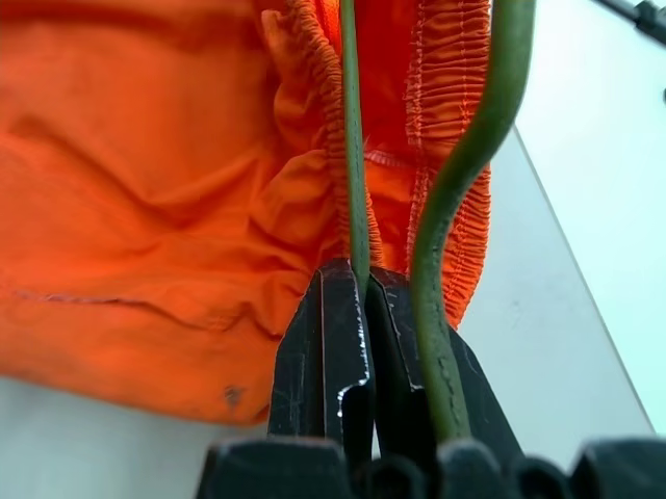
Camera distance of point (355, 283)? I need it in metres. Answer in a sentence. Point (355, 283) appears at a camera distance of 0.077 metres.
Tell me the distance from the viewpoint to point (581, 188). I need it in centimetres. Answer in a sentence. In camera coordinates, point (581, 188) has a depth of 35.2 centimetres.
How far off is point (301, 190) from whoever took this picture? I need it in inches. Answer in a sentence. The range from the camera to point (301, 190) is 4.9 inches.
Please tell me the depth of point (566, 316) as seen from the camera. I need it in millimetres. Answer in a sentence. The z-distance from the camera to point (566, 316) is 303 millimetres.
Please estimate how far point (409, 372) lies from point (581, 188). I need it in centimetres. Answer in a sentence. The distance from point (409, 372) to point (581, 188) is 36.2 centimetres.
